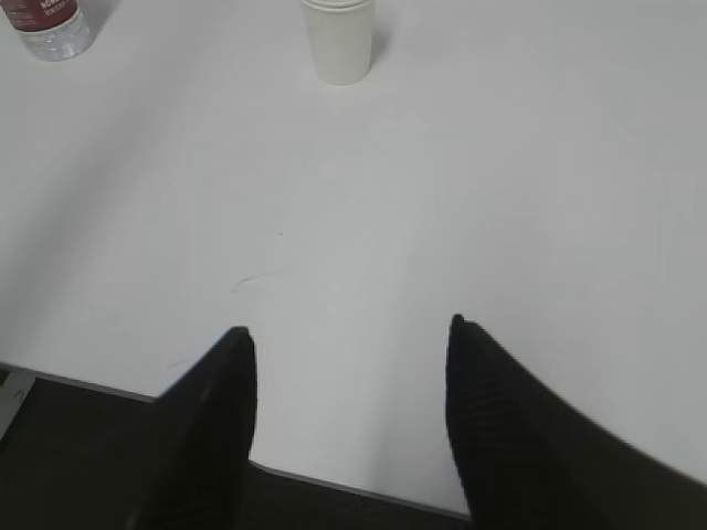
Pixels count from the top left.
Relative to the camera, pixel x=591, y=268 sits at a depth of 392 millimeters.
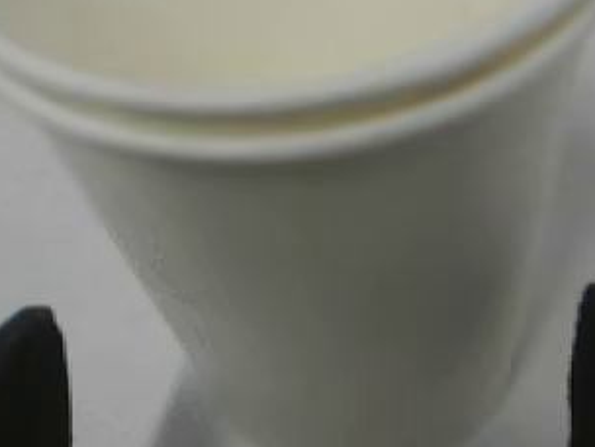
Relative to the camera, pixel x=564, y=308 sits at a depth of 166 millimeters.
